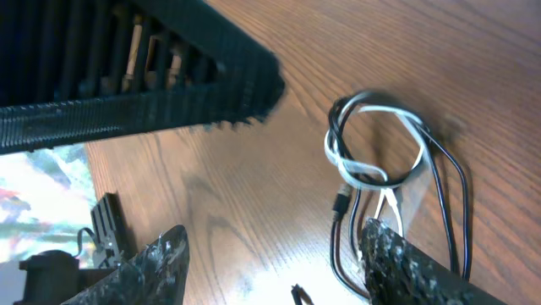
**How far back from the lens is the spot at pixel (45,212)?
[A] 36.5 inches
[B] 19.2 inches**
A

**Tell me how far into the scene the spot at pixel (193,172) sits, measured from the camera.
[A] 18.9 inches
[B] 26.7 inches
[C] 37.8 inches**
A

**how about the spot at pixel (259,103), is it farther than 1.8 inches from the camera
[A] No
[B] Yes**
B

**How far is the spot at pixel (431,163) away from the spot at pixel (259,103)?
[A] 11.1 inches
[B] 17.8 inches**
A

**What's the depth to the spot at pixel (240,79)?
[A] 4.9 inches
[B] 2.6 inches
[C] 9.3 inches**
B

